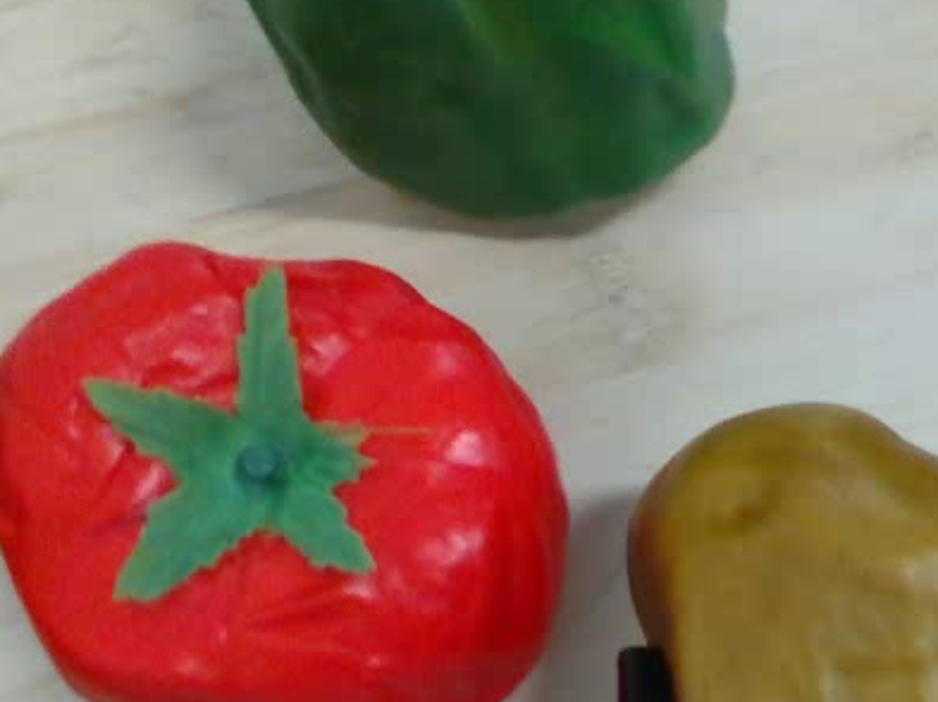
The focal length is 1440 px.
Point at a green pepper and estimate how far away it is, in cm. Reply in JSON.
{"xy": [483, 96], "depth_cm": 21.7}
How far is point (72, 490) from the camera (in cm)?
17.6
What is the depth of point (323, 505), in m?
0.178
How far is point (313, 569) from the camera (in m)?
0.177
